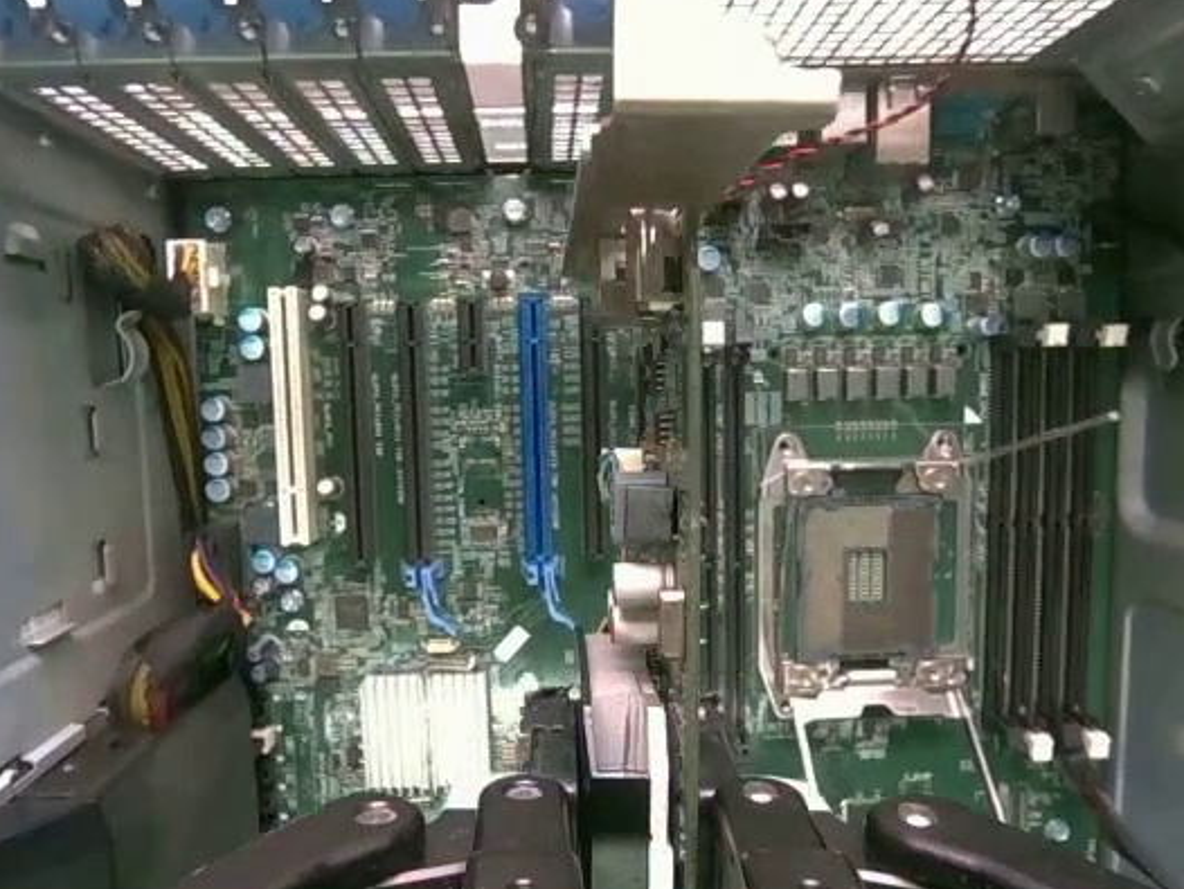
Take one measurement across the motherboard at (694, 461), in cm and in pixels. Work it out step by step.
Physical span: about 31.9 cm
Endpoints: (203, 444), (1110, 476)
Apparent span = sqrt((1110 - 203)^2 + (476 - 444)^2) = 908 px
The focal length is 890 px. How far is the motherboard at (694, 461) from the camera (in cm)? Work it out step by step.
Distance from the camera = focal length * physical span / apparent span = 890 * 31.9 / 908 = 31.3 cm
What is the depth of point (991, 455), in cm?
29.4
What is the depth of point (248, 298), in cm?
30.3
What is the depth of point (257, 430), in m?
0.31
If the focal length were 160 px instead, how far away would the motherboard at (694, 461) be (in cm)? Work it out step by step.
Distance from the camera = focal length * physical span / apparent span = 160 * 31.9 / 908 = 5.6 cm
